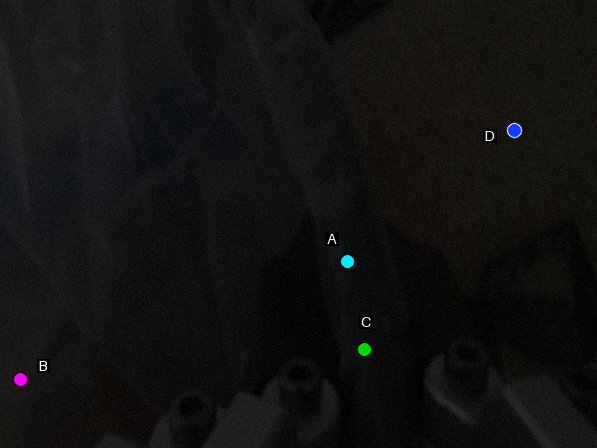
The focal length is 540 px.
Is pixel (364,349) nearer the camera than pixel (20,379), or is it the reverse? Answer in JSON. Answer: {"answer": "pixel (364,349)"}
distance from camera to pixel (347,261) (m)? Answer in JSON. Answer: {"answer_m": 0.101}
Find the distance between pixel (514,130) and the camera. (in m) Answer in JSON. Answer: {"answer_m": 0.339}
